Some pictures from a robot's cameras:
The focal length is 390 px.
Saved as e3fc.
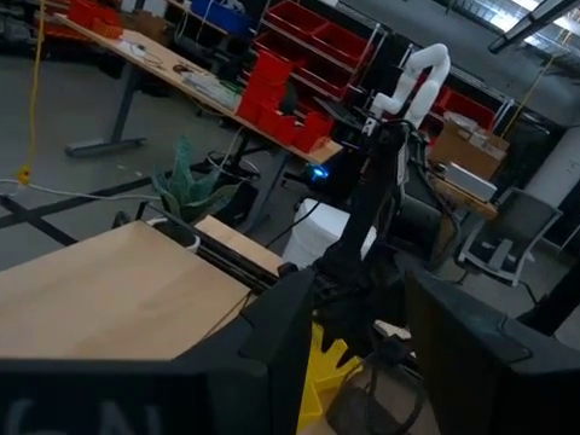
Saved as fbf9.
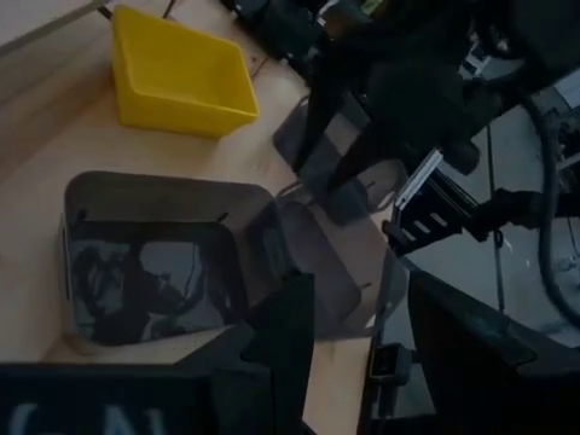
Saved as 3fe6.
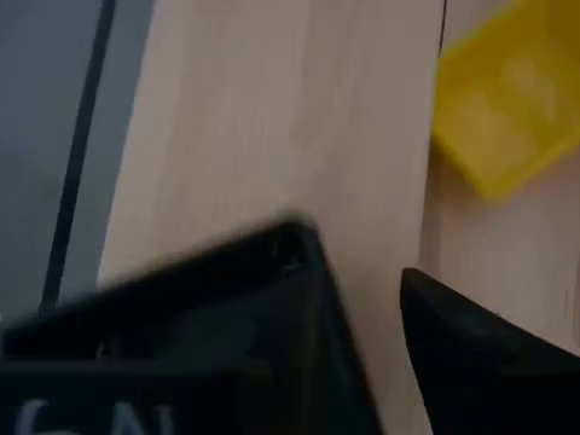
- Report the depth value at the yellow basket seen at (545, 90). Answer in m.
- Around 0.28 m
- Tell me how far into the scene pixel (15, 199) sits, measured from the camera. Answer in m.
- Around 1.23 m
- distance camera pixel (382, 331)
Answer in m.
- Around 0.20 m
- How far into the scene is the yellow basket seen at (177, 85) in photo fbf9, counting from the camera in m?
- Around 0.52 m
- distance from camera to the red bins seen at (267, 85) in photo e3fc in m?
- Around 2.19 m
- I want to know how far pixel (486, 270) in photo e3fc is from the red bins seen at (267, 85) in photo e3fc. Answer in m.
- Around 2.12 m
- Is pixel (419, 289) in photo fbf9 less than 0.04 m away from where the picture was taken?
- No
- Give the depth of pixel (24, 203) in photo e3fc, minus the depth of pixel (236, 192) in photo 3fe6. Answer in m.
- 1.91 m
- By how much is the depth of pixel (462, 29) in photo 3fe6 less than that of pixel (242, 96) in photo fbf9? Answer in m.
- 0.21 m
